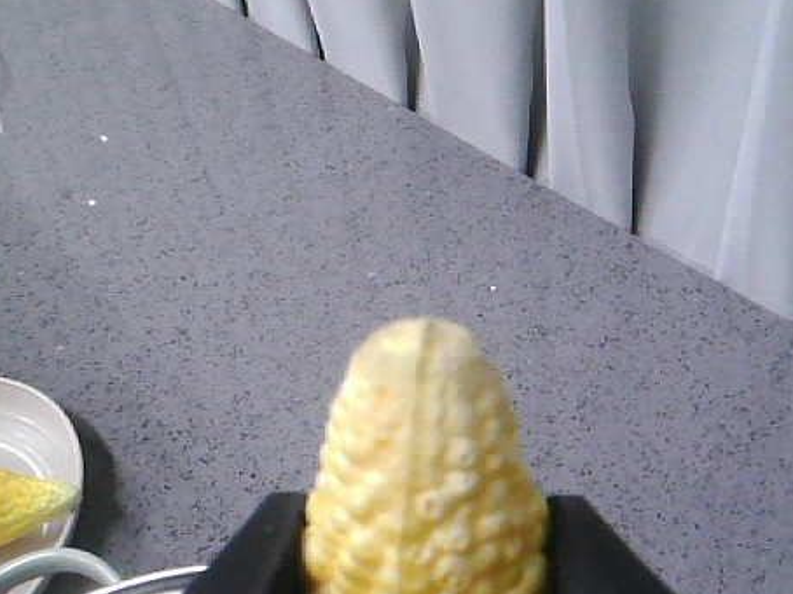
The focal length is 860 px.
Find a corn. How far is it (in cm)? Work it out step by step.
Position in the image: (423, 540)
Edge pixels: (304, 554), (542, 554)
Span in pixels = 542 - 304 = 238 px
Actual span ≈ 2.9 cm
Depth = focal length × actual span / span in pixels = 860 × 2.9 / 238 = 10.5 cm
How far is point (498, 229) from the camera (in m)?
0.549
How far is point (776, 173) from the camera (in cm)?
40.3
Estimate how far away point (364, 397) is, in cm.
10.4
